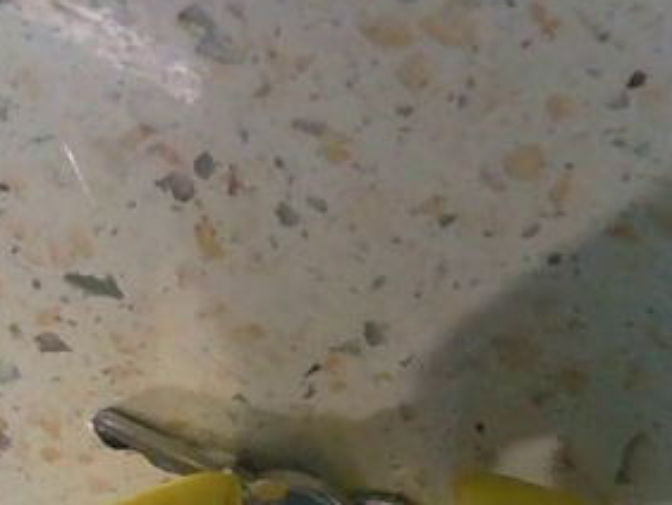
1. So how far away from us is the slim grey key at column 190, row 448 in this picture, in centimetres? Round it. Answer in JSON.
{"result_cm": 10}
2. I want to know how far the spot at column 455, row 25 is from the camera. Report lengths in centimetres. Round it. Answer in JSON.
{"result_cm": 7}
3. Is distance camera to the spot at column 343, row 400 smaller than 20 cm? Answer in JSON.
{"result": true}
